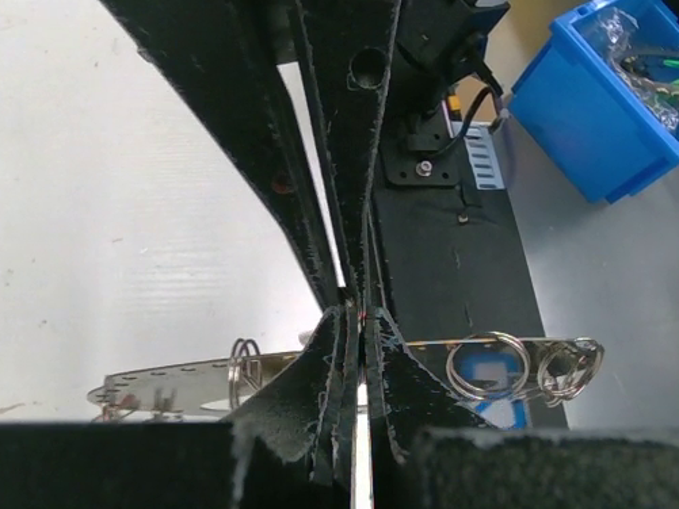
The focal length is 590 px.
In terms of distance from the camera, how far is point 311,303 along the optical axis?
1.449 feet

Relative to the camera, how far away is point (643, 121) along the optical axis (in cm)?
44.8

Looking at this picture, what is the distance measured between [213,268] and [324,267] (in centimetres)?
29.4

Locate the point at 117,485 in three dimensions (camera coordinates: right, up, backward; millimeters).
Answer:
(-12, -12, -32)

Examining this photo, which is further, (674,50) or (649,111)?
(674,50)

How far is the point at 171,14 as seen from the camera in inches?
4.05

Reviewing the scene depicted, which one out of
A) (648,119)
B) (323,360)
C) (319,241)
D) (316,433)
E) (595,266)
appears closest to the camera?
(316,433)

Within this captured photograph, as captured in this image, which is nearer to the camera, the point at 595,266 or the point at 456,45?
the point at 456,45

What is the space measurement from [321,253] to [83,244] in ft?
1.05

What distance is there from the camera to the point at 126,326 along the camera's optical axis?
403 millimetres

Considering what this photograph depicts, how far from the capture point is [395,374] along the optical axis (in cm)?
9.7

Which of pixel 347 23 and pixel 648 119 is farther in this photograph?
pixel 648 119

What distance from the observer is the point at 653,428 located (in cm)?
47.5

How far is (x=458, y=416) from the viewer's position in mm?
80

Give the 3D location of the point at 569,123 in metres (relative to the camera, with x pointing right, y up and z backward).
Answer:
(0.207, 0.117, -0.516)

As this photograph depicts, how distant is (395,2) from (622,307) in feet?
1.59

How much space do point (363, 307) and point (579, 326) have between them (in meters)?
0.41

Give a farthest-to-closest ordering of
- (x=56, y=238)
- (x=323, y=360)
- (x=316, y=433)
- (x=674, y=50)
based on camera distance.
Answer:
1. (x=674, y=50)
2. (x=56, y=238)
3. (x=323, y=360)
4. (x=316, y=433)

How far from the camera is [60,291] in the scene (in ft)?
1.32

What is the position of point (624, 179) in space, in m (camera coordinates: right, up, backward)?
(0.252, 0.066, -0.505)

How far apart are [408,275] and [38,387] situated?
0.885 feet

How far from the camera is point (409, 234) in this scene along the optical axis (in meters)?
0.48

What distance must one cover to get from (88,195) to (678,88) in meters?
0.50
